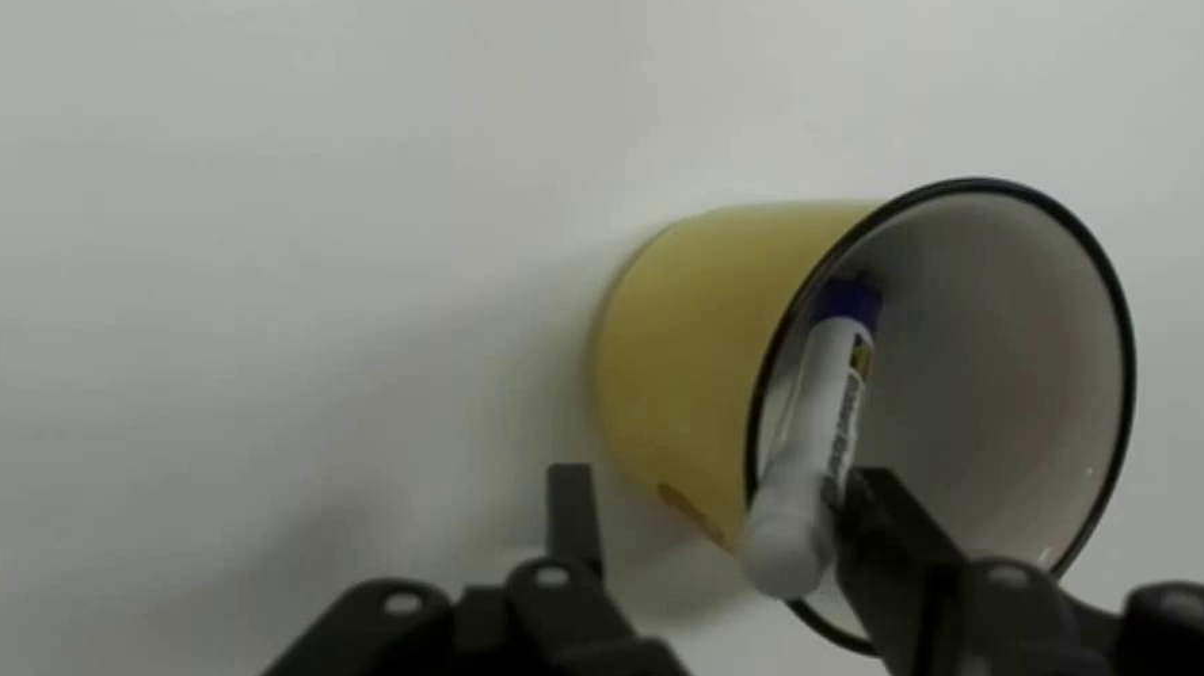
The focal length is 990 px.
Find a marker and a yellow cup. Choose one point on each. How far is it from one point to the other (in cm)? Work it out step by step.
Marker: pixel (788, 527), depth: about 16.5 cm
Yellow cup: pixel (999, 403), depth: about 23.5 cm
Difference in the image plane: about 7.0 cm
Depth difference = 23.5 - 16.5 = 7.0 cm
Distance = sqrt(difference in the image plane^2 + depth difference^2) = sqrt(7.0^2 + 7.0^2) = 9.9 cm
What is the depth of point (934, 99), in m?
0.287
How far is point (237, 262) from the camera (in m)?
0.218
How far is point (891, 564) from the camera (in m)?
0.143
